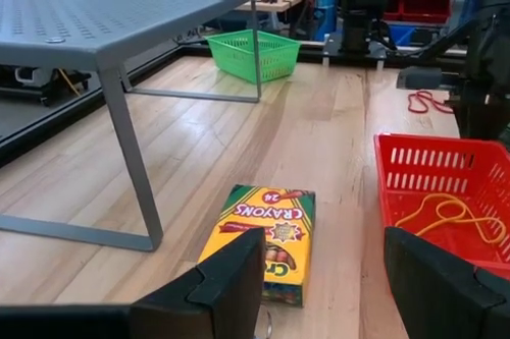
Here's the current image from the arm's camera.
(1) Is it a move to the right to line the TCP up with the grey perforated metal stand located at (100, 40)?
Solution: no
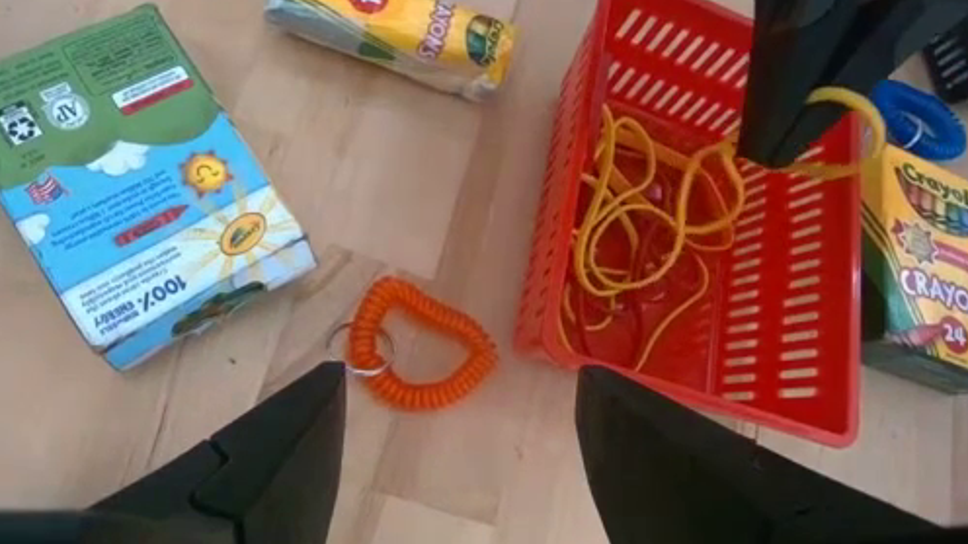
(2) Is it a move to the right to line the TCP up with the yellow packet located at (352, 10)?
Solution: no
